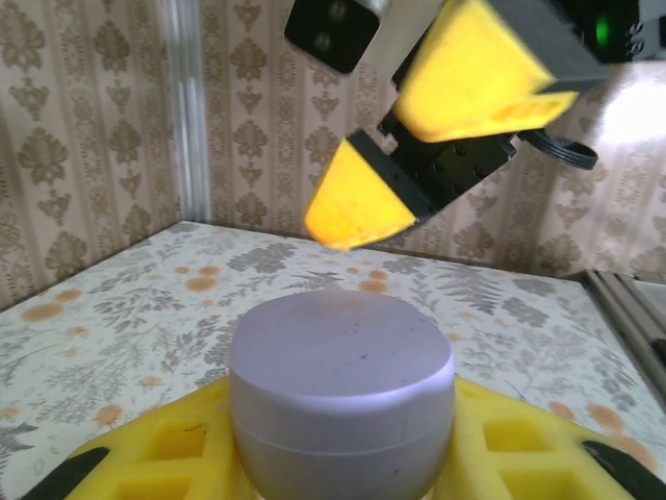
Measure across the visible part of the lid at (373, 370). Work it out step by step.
Real span ≈ 3.4 cm
Endpoints: (230, 370), (453, 370)
Span in pixels = 453 - 230 = 223 px
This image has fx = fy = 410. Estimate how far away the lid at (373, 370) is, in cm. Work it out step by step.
Depth = focal length * real span / span in pixels = 410 * 3.4 / 223 = 6.3 cm
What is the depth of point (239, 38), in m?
0.688
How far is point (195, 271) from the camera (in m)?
0.588
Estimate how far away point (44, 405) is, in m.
0.342
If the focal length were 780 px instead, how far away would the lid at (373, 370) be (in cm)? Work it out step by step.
Depth = focal length * real span / span in pixels = 780 * 3.4 / 223 = 11.9 cm
